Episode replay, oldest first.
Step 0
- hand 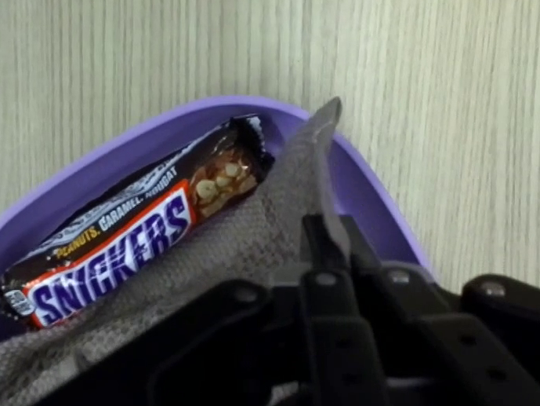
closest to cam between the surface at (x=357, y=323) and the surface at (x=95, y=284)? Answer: surface at (x=357, y=323)
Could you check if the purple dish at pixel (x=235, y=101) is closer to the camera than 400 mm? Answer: Yes.
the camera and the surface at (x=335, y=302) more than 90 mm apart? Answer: Yes.
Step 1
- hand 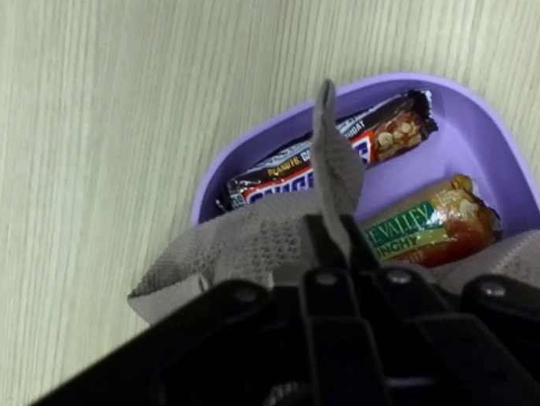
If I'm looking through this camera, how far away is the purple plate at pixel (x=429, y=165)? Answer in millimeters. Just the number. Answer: 341
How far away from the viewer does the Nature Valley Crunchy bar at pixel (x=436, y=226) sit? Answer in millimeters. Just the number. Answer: 315
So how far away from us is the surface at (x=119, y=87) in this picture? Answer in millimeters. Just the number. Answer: 349
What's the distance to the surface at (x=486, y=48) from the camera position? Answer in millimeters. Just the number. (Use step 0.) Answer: 258
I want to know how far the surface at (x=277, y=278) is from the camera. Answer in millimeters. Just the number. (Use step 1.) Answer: 134
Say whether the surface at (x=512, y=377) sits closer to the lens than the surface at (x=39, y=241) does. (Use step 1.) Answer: Yes.
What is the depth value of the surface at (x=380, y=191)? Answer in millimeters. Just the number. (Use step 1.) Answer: 346
